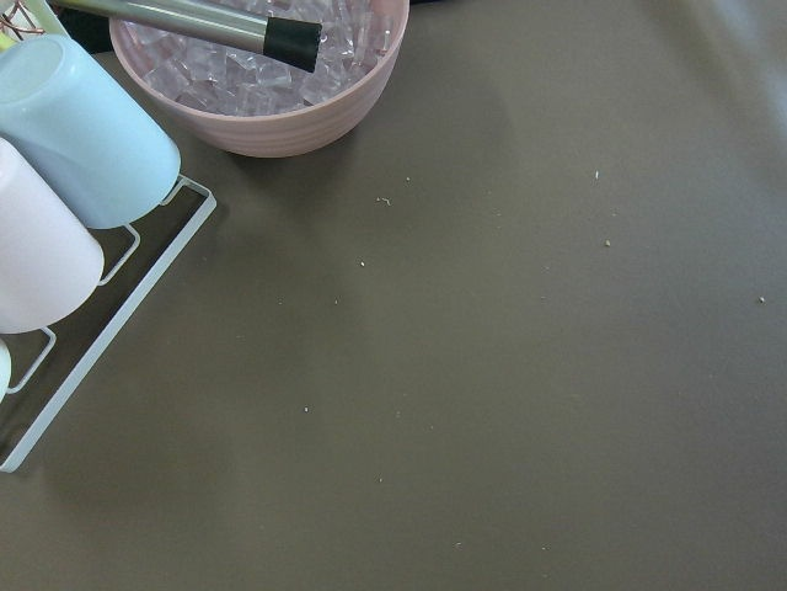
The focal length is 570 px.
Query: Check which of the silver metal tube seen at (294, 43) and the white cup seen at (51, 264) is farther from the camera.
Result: The silver metal tube.
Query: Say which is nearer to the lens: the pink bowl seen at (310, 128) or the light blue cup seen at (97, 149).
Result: The light blue cup.
